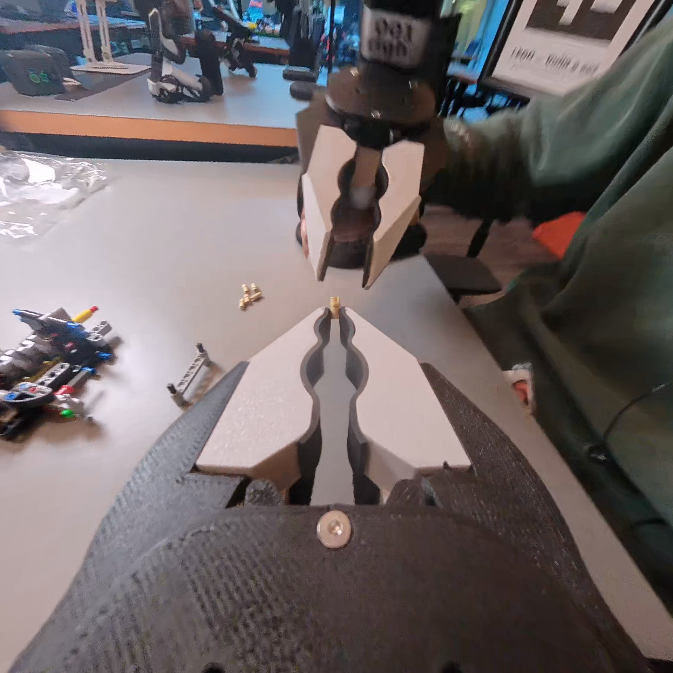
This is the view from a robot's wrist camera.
<question>The point at column 477, row 343 or the point at column 446, row 427, which one's closer?</question>
<answer>the point at column 446, row 427</answer>
<question>What is the depth value of the point at column 285, row 8?</question>
<answer>261.4 cm</answer>
<question>What's the depth to the point at column 91, row 92?</question>
<answer>61.9 cm</answer>
<question>What's the distance to the point at column 76, row 89 from the camera position?</question>
<answer>61.9 cm</answer>
